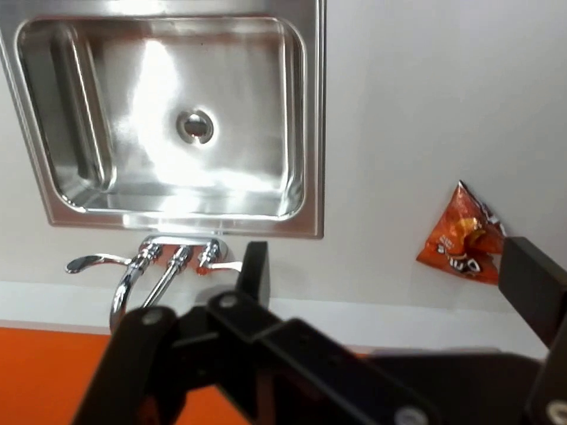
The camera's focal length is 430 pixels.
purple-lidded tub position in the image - not found
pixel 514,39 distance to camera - 53.7 cm
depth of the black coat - not in view
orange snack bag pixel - 462,238
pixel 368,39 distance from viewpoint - 56.6 cm
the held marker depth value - not in frame
